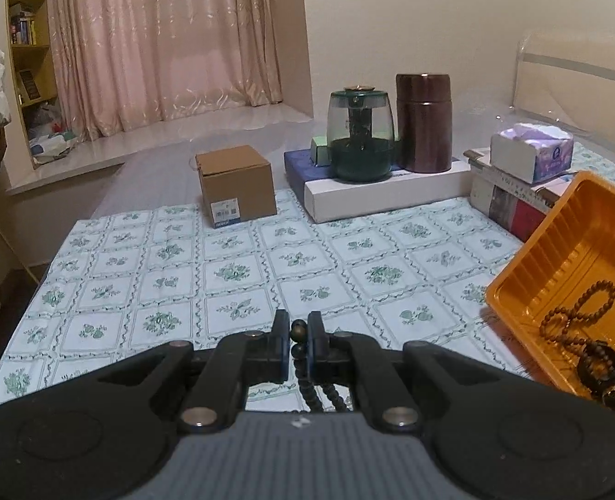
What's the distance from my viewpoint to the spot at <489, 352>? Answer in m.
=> Approximately 0.321m
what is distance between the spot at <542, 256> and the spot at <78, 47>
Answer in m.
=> Approximately 2.271m
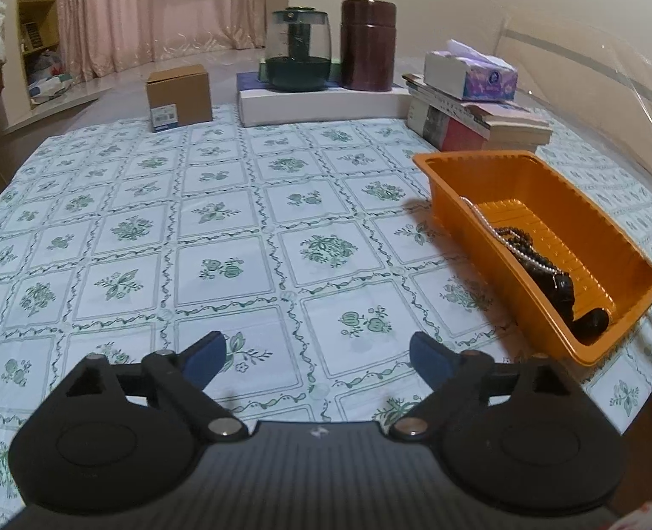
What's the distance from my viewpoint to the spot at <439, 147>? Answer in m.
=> Approximately 0.484m
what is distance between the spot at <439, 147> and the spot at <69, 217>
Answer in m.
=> Approximately 0.564m
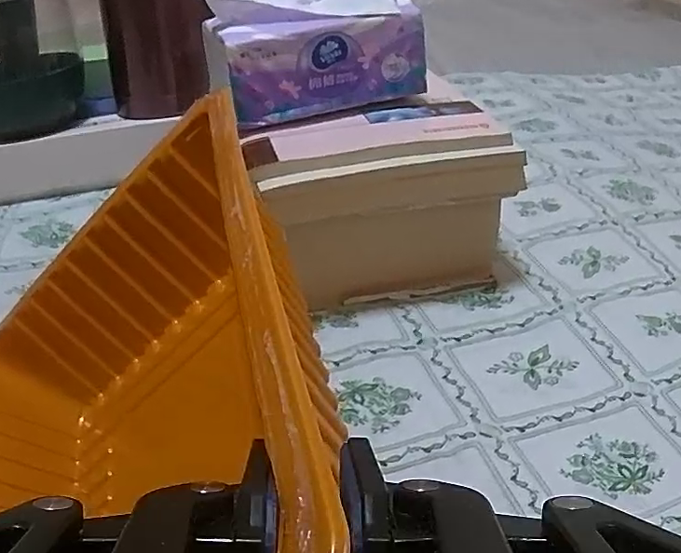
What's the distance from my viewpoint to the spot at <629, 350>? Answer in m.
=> Approximately 0.402m
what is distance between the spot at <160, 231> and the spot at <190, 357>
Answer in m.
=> Approximately 0.064m
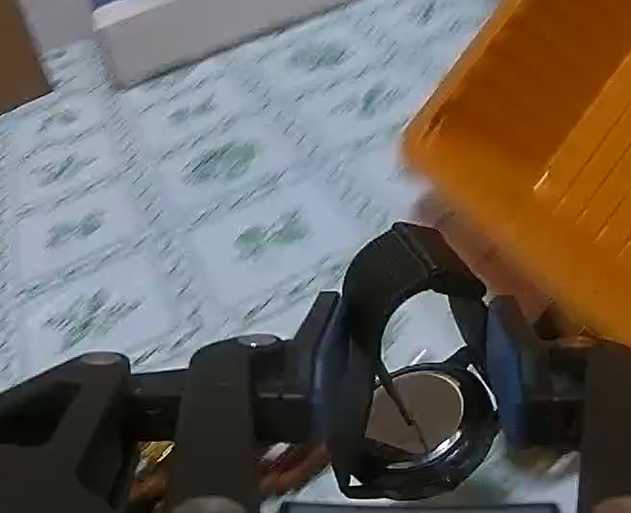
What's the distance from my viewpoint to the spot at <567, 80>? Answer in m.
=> Approximately 0.332m
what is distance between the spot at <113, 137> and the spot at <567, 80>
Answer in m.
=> Approximately 0.321m
